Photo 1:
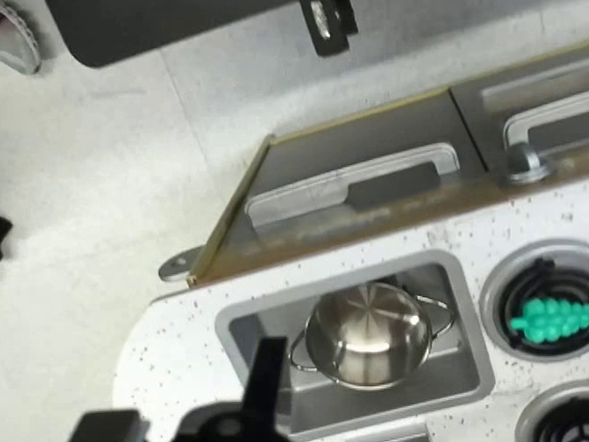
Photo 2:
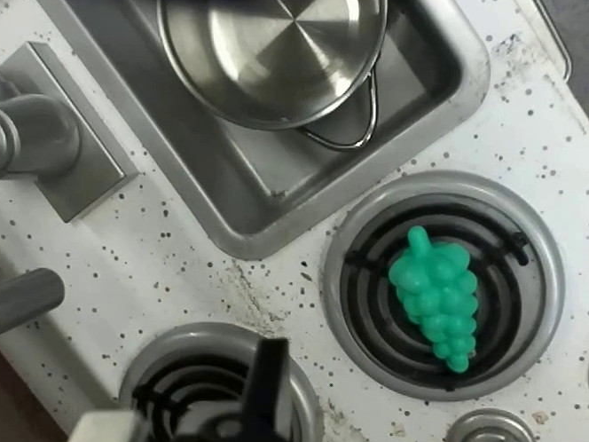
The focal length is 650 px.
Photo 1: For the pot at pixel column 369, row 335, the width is 0.131 m.
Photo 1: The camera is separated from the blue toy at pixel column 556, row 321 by 0.605 m.
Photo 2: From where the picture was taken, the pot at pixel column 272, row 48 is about 0.381 m away.
